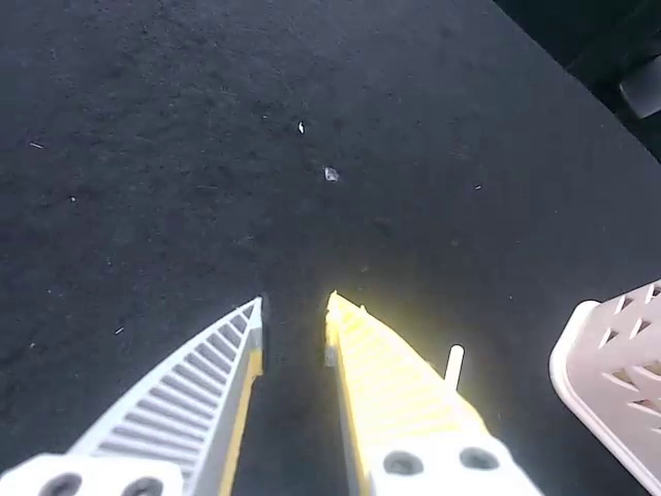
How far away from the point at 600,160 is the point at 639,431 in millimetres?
190

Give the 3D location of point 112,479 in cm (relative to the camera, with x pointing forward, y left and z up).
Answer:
(6.9, 3.0, -3.5)

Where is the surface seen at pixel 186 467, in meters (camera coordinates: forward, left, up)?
(0.078, 0.022, -0.037)

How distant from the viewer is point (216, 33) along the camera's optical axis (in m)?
0.252

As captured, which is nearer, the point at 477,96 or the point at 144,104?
the point at 144,104

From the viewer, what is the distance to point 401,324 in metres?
0.217

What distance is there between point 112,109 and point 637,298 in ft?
0.877

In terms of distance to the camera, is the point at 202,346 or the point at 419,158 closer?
the point at 202,346

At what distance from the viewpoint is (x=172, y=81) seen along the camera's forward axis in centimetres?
22.9

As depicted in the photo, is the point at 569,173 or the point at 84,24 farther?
the point at 569,173

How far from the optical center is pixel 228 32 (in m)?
0.256

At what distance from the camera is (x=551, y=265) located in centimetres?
26.8

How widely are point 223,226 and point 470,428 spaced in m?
0.146

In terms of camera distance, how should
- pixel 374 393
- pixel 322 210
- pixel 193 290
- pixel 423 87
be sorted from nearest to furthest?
pixel 374 393 → pixel 193 290 → pixel 322 210 → pixel 423 87

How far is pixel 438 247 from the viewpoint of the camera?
0.801 ft

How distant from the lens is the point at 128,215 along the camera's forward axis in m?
0.194

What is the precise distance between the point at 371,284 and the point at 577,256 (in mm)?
141

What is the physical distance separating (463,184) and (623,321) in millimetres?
105

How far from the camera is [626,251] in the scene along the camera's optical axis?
296 mm

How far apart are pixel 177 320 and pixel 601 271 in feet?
0.800

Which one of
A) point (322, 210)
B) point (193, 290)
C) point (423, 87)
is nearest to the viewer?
point (193, 290)

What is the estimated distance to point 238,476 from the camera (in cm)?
16.7

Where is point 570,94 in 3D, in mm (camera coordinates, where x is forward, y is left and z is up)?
(351, -188, 109)
